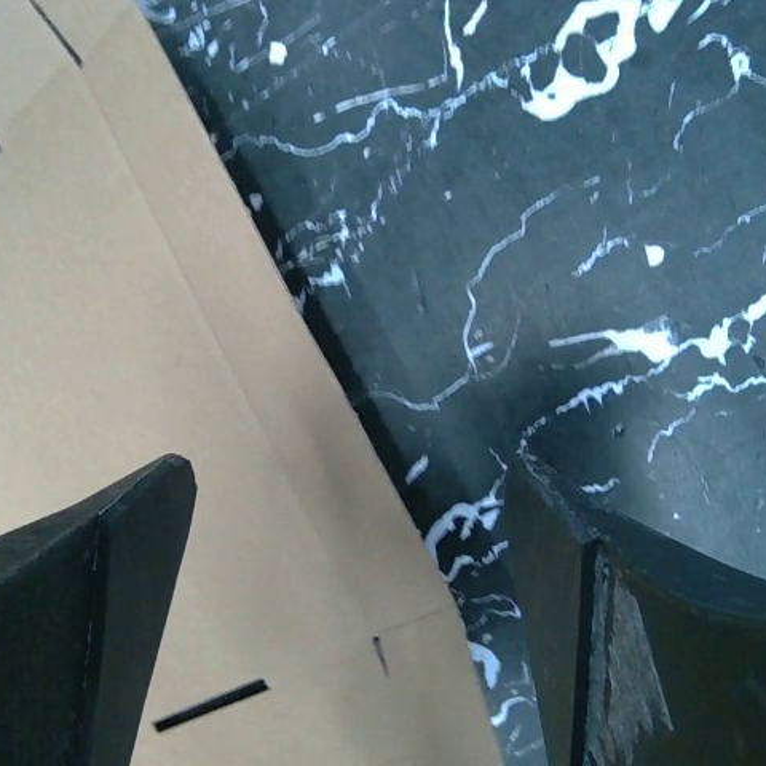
How much farther forward along the gripper's axis is the cardboard at x=56, y=335 than the fingertips? Tell me briefly.
78 mm along the approach axis.

Do I correct left or right to get aligned with the cardboard at x=56, y=335? Tell me briefly.
For the cardboard at x=56, y=335, it's left.

